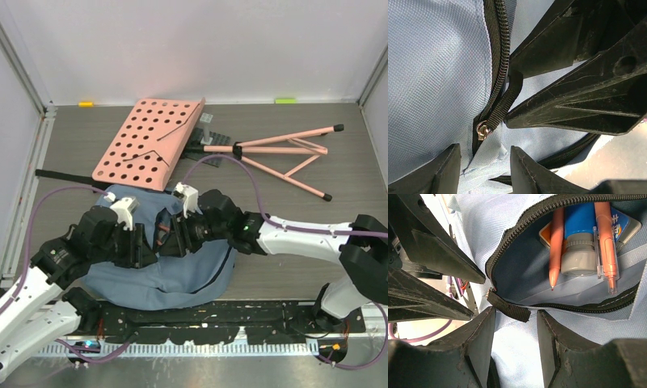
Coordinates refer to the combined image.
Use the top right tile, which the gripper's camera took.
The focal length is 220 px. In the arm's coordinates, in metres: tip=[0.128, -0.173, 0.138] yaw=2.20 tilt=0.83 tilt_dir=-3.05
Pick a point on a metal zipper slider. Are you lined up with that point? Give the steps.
Metal zipper slider: pixel (482, 131)
Where the gripper would land if it went straight down: (479, 145)
Offset right in the picture ~ -0.002 m
Offset up in the picture ~ 0.013 m
Picture right, in the arm's axes = (cos(yaw), sin(yaw)) = (cos(2.20), sin(2.20)) = (-0.589, 0.808)
Picture up, in the arm's axes = (-sin(yaw), cos(yaw)) = (-0.808, -0.589)
Move = offset right * picture right + offset up * picture up = -0.002 * (-0.589, 0.808) + 0.013 * (-0.808, -0.589) = (-0.009, -0.009) m
Target = tip + move = (0.128, -0.173) + (-0.009, -0.009) = (0.119, -0.182) m
Length of the move = sqrt((-0.009)**2 + (-0.009)**2) = 0.013 m
Lined up (within 0.02 m)? 0.013 < 0.02, so yes
